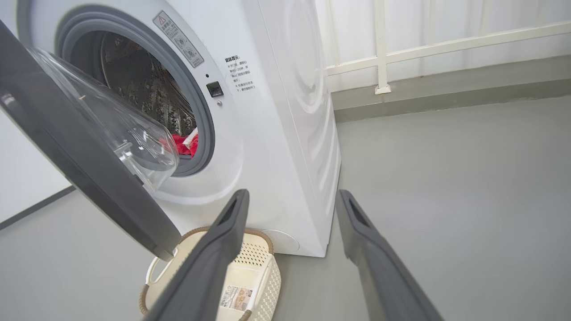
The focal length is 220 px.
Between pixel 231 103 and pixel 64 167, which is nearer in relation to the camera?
pixel 64 167

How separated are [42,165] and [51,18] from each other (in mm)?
1662

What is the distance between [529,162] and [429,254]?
43.7 centimetres

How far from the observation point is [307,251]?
53.7cm

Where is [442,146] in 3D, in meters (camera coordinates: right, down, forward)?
(0.557, -0.042, 0.755)

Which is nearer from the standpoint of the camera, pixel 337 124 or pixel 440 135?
pixel 440 135

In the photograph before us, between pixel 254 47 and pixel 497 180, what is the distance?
0.723 metres

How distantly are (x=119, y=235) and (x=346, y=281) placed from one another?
94.4 cm

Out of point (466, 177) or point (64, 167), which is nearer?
point (64, 167)

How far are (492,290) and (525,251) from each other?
124 mm

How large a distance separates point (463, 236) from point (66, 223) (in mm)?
1735

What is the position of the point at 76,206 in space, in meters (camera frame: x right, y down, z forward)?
(-1.262, 0.297, 1.294)

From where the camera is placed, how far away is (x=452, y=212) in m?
0.553

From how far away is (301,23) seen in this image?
44.1 centimetres

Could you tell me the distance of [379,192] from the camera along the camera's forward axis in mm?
678

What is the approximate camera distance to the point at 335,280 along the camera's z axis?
0.507 meters

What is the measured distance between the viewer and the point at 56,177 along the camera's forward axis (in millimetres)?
1473

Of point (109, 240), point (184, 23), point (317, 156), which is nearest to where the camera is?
point (184, 23)

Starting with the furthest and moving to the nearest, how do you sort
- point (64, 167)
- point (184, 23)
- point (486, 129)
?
point (486, 129), point (184, 23), point (64, 167)

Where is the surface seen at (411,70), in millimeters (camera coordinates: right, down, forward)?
(623, -430, 1057)

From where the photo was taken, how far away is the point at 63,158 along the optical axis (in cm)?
17.4

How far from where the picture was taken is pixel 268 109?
0.319m

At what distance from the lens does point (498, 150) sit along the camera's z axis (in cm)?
65.9
